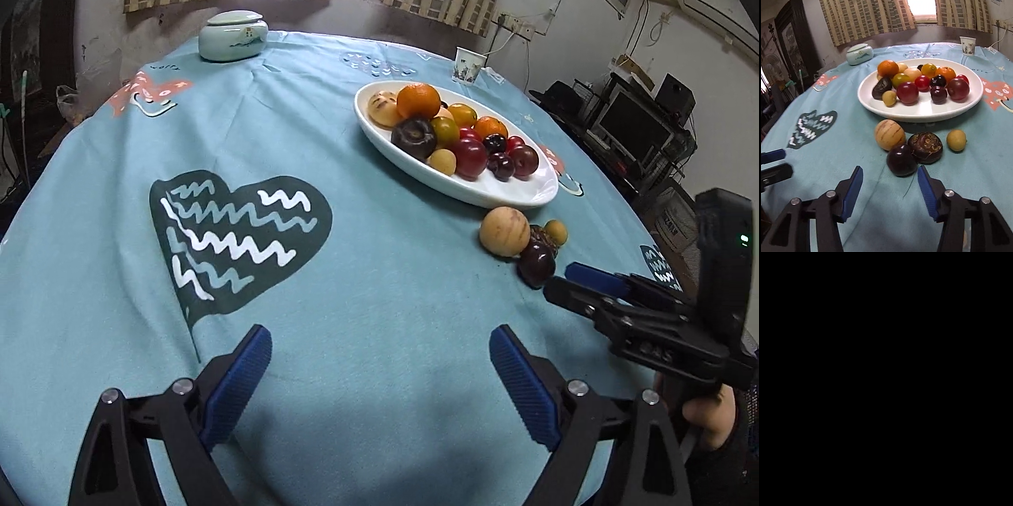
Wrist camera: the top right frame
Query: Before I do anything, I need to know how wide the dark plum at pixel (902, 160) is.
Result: 0.029 m
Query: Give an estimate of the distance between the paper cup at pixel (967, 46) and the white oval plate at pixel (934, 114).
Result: 0.467 m
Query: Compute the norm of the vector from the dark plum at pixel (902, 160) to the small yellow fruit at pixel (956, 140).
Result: 0.070 m
